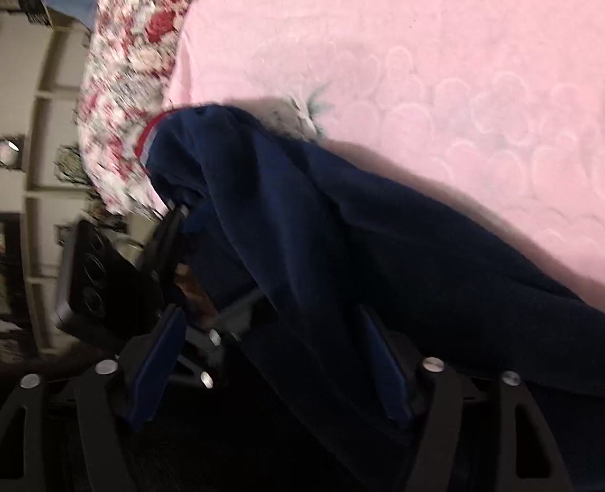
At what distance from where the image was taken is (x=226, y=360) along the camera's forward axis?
0.17m

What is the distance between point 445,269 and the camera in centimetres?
12.4

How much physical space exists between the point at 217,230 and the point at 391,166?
0.14 meters

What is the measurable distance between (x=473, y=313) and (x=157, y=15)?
62.8 cm

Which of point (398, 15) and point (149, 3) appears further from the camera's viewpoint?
point (149, 3)

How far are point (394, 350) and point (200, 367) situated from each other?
0.13 m

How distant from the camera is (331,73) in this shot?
18.2 cm

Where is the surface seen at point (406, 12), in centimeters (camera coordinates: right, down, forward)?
(7.3, -14.6, 13.3)

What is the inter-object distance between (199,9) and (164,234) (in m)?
0.44

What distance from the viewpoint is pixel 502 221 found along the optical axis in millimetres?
112

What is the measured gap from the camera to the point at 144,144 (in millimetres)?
240

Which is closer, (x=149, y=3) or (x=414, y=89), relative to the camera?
(x=414, y=89)

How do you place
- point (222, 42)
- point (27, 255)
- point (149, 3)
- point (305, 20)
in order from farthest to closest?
point (27, 255) > point (149, 3) > point (222, 42) > point (305, 20)

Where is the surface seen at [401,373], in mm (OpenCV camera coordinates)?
(30, 38, 79)

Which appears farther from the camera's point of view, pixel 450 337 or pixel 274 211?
pixel 274 211

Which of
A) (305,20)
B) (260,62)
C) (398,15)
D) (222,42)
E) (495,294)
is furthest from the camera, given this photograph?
(222,42)

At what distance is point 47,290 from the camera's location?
6.190 ft

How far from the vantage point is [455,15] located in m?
0.11

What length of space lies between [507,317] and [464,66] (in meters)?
0.12

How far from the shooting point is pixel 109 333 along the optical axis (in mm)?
152

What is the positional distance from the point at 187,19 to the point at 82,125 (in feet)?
1.42

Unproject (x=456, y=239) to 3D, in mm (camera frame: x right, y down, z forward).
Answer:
(70, -2, 119)

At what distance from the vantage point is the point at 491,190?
0.377 feet
